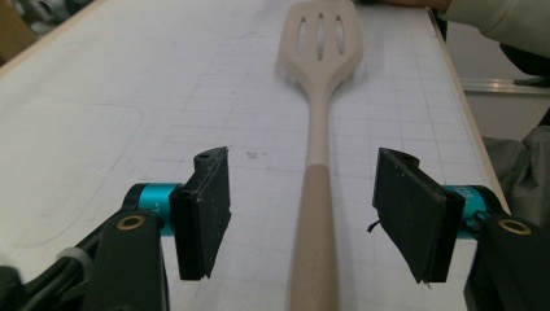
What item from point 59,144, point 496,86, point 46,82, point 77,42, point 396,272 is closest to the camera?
point 396,272

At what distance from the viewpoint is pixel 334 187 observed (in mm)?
193

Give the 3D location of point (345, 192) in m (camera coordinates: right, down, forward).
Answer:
(0.047, 0.025, 0.190)

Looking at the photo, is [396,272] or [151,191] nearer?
[151,191]

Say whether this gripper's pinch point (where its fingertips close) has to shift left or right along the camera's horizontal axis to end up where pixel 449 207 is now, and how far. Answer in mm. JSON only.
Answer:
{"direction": "right", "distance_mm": 33}

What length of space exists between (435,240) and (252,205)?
132 millimetres

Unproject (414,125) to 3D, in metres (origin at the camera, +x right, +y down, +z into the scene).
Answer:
(0.110, -0.024, 0.222)

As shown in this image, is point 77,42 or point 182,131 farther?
point 77,42

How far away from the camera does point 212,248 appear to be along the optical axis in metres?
0.08

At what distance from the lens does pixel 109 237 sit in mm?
61

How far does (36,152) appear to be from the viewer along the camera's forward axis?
24.9 cm

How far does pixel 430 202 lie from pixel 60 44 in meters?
0.49

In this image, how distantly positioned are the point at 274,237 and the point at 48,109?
28.0 cm

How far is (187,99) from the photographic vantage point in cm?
27.5

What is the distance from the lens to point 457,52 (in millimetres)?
1216

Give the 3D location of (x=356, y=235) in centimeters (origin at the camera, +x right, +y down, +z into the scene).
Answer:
(4.9, 4.8, 17.0)

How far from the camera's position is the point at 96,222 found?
195mm

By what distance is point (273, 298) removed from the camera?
0.500ft

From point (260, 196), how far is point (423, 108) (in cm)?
15.5

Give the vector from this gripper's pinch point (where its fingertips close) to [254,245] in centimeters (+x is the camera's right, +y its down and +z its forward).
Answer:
(-2.2, 4.8, 5.9)

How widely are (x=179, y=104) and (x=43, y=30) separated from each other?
2340mm

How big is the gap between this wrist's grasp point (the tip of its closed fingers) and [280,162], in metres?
0.10

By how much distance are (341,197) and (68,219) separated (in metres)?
0.19

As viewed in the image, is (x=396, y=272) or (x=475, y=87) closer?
(x=396, y=272)

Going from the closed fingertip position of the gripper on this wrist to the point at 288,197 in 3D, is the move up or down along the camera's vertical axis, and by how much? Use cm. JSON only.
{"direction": "down", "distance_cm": 2.1}

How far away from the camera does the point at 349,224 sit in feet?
0.57

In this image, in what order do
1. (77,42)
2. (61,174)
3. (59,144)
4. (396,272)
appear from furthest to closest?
(77,42) > (59,144) > (61,174) > (396,272)
